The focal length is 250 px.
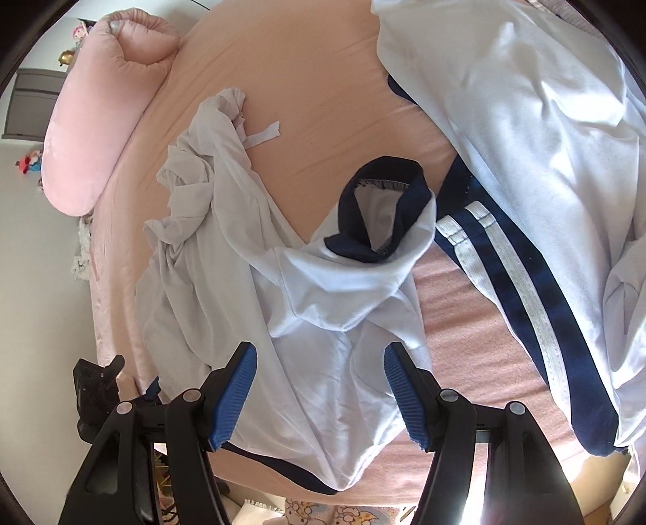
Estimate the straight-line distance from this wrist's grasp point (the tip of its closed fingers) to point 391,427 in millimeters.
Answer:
78

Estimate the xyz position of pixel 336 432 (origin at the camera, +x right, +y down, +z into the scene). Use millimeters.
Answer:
(8, 111, 159)

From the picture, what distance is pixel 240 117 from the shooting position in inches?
9.20

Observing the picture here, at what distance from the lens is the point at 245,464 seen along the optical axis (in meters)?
0.238

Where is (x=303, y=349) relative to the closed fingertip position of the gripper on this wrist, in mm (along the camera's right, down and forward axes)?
(-16, 13, 43)

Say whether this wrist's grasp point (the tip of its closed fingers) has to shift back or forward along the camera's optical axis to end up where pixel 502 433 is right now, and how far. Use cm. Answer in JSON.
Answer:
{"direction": "back", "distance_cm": 7.4}

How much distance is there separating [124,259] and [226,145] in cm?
47.0

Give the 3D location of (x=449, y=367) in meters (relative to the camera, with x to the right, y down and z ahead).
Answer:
(0.081, 0.057, 0.142)

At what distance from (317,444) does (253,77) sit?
16.53 inches

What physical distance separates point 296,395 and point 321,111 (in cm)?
24.1

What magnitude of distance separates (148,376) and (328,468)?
0.422m

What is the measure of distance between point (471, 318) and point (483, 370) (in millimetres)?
37

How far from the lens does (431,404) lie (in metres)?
0.071

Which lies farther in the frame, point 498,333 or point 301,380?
point 301,380

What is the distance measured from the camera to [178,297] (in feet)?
0.770

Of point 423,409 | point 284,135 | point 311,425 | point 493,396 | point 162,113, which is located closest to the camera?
point 423,409

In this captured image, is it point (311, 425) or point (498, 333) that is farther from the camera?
point (311, 425)

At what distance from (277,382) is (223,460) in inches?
8.81

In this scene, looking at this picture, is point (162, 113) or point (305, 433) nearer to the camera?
point (305, 433)

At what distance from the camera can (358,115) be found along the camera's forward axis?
0.176 meters

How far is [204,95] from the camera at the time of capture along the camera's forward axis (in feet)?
0.997

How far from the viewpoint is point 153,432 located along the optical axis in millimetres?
58

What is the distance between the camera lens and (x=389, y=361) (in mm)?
109

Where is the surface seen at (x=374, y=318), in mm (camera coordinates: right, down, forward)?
(29, 23, 146)

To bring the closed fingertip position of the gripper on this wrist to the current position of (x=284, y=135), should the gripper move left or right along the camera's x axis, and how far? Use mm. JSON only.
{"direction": "left", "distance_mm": 40}

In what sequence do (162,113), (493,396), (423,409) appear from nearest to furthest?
(423,409)
(493,396)
(162,113)

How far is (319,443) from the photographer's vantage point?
16.3 centimetres
